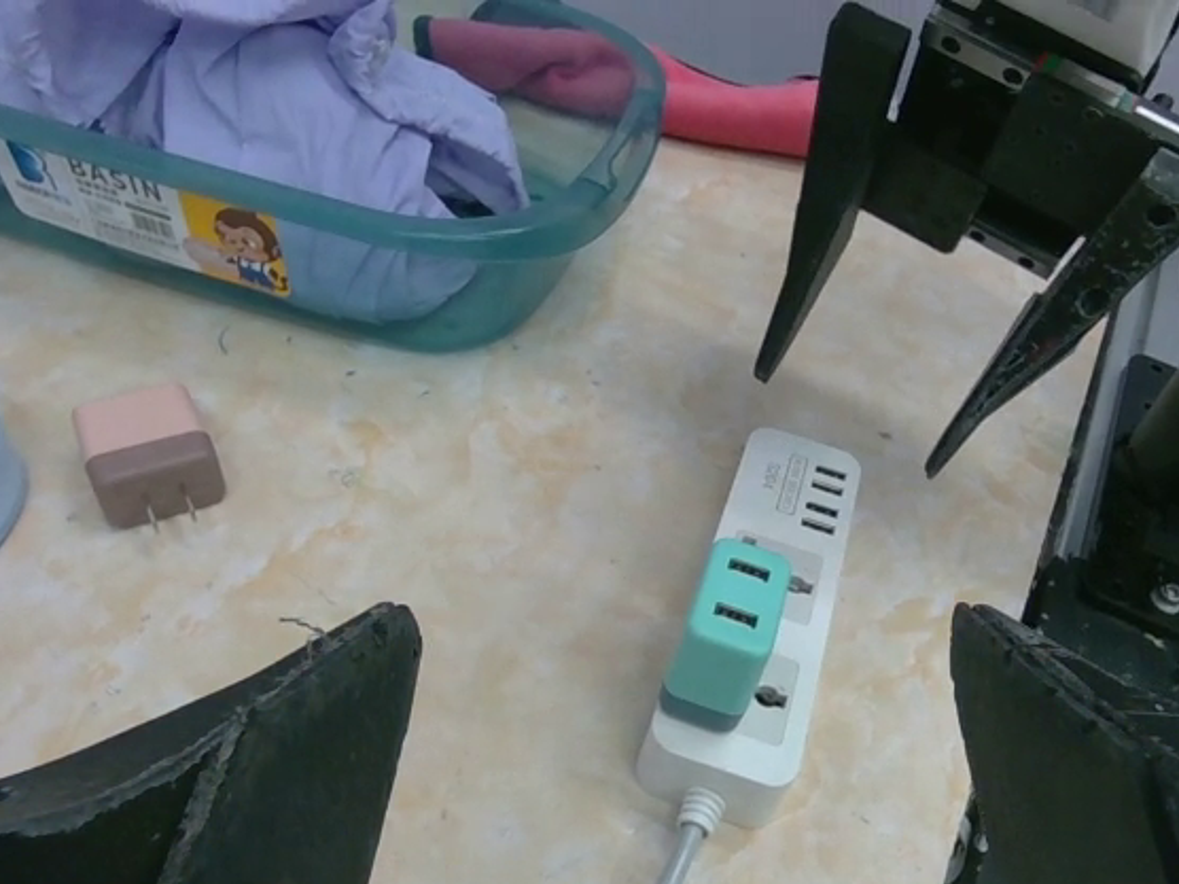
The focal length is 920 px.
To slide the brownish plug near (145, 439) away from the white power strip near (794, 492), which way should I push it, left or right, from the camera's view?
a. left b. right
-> a
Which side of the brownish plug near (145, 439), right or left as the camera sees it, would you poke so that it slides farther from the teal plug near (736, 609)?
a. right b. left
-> a
